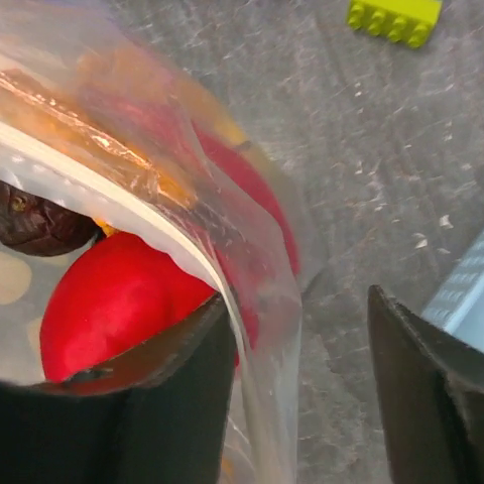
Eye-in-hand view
the maroon ball left-right relation to gripper: left
fingertips to the maroon ball along approach axis: 1.0in
